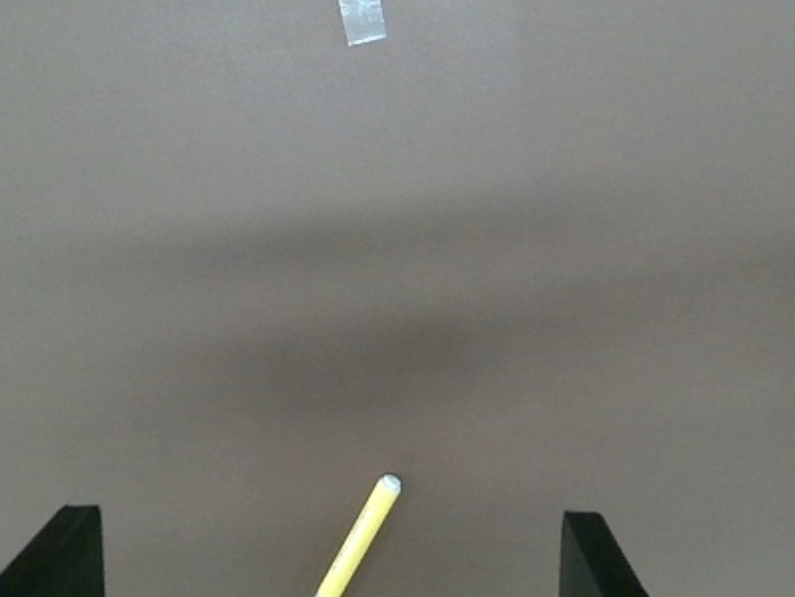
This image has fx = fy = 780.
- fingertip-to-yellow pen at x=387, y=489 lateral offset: 13 mm to the right.
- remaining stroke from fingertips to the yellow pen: 337 mm.
